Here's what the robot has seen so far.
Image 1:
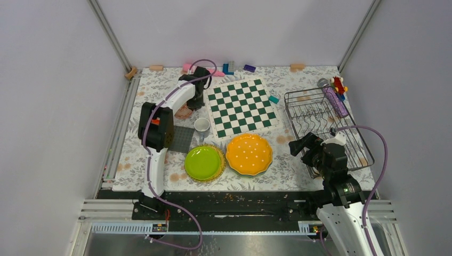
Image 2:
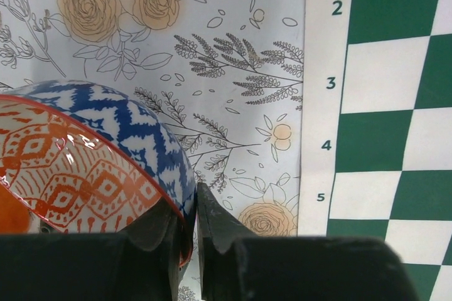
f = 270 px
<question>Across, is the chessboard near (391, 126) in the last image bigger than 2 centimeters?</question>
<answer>yep</answer>
